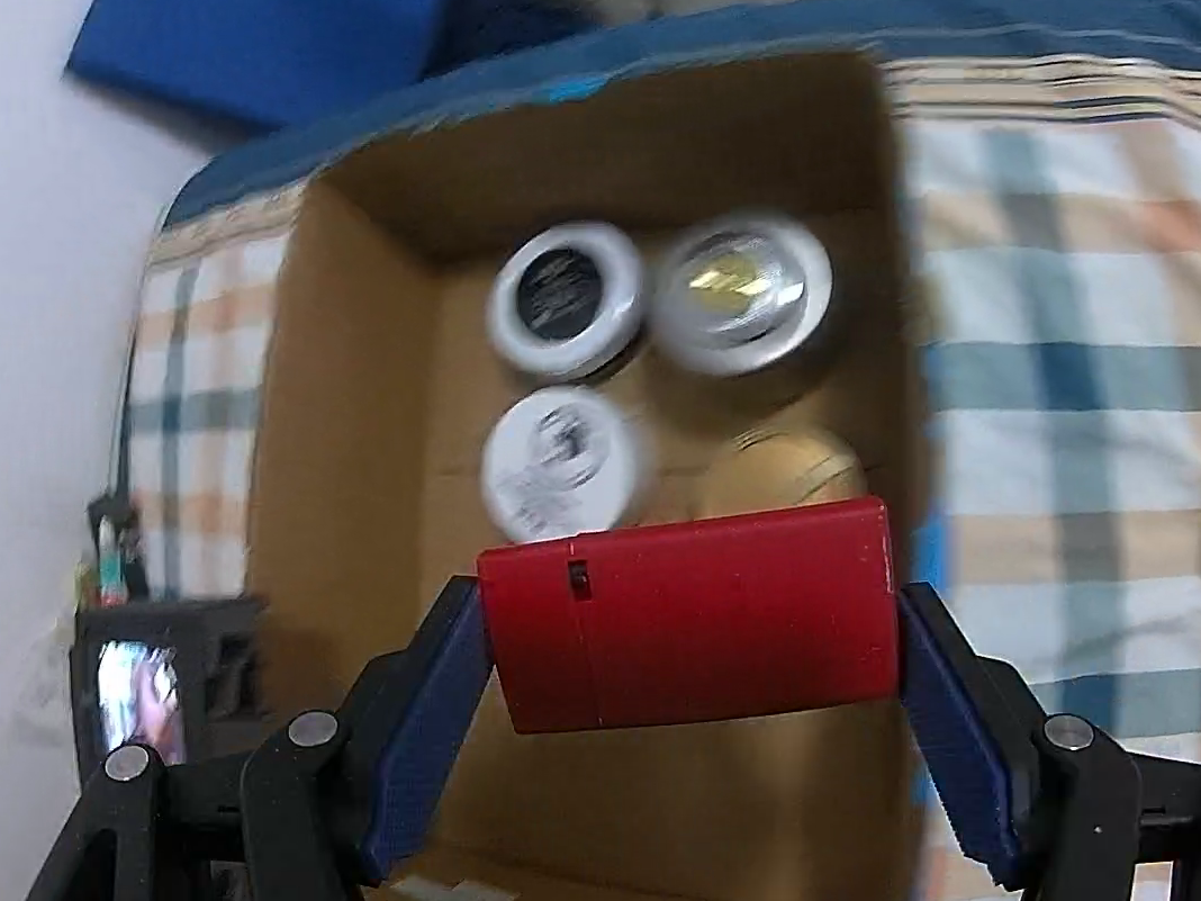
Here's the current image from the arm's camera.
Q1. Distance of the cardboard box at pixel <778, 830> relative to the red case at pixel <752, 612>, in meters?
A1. 0.222 m or so.

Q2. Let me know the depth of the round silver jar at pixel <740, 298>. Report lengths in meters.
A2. Close to 0.254 m.

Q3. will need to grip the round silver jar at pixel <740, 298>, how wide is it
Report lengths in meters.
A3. Just about 0.069 m.

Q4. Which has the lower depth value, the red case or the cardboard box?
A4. The closer one is the red case.

